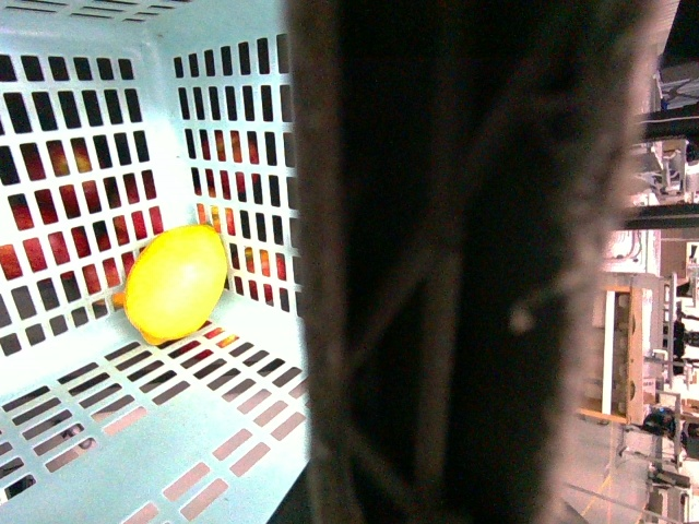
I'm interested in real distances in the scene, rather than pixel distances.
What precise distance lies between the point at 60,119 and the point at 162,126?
0.065m

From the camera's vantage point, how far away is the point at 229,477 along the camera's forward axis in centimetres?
22.5

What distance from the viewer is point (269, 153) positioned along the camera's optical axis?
0.284m

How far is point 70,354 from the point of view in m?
0.304

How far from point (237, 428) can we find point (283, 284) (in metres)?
0.109

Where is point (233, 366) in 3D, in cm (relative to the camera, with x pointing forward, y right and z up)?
(30.2, -8.0, -6.8)

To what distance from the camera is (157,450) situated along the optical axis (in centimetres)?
24.2

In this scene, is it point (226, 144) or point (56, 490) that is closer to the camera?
point (56, 490)

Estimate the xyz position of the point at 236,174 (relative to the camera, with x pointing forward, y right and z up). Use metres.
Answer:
(0.306, -0.079, 0.066)

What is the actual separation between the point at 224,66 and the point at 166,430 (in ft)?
0.740

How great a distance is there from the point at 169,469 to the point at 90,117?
0.727 feet

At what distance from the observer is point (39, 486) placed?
8.69 inches

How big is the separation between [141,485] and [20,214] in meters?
0.175

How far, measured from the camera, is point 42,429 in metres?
0.257

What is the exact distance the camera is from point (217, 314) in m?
0.350

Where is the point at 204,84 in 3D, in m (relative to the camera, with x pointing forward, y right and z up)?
(0.287, -0.096, 0.122)

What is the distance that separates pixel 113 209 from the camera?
302 millimetres

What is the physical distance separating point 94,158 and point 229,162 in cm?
8.7

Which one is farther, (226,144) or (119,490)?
(226,144)

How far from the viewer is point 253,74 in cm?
26.5
